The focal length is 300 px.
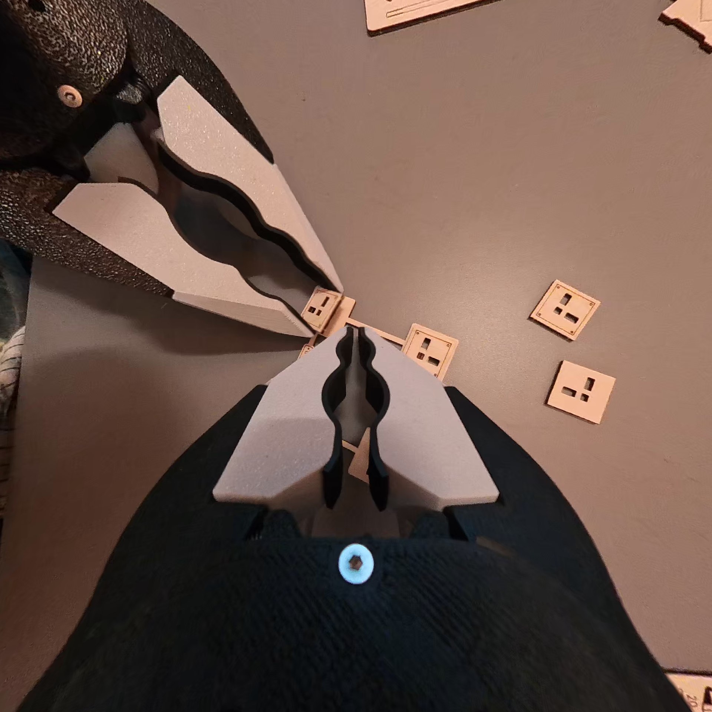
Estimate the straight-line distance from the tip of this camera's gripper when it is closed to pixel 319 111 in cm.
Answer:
14.8

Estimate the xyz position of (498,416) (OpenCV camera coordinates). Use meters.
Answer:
(0.069, 0.029, 0.145)

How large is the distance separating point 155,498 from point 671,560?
0.631ft

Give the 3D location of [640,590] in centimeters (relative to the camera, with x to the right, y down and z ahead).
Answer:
(11.9, 9.8, 12.5)

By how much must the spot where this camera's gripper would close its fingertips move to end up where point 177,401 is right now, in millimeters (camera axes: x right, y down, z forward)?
(-107, 42, 26)

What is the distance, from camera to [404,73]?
182 mm

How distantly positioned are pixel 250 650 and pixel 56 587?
9.06 inches

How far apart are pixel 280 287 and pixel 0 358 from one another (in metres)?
0.199

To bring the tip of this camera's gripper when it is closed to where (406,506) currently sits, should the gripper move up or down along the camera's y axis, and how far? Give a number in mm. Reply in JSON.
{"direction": "down", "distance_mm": 50}

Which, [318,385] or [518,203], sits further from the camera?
[518,203]

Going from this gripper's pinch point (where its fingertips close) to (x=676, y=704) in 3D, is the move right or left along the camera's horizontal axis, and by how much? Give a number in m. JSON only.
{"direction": "right", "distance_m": 0.043}

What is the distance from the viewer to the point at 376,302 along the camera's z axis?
0.165 meters

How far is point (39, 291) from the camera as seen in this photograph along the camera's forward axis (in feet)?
0.690

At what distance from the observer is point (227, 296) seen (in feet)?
0.413

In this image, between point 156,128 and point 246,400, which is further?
point 156,128

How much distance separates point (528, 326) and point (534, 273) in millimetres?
28

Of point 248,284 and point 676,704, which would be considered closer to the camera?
point 676,704

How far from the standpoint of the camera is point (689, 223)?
14.2 centimetres

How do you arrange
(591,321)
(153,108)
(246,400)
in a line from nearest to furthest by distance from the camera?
(246,400) → (153,108) → (591,321)

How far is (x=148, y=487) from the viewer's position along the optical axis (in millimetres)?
174

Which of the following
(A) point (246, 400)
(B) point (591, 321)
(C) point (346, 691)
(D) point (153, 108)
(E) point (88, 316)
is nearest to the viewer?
(C) point (346, 691)

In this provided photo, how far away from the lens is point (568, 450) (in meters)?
0.138

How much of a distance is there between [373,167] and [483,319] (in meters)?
0.111

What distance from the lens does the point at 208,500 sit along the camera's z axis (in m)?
0.063

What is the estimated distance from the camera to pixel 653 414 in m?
0.133

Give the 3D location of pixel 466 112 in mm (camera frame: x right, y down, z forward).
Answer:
(63, -139, 171)

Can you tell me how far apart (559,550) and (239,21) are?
33.8 centimetres
